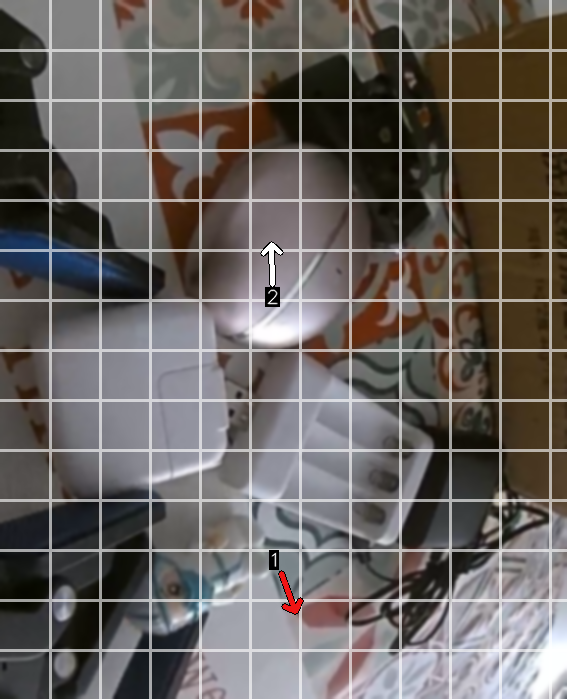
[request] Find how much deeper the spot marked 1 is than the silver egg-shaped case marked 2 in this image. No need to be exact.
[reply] 58 millimeters
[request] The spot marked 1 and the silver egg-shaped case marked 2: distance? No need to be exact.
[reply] 148 millimeters
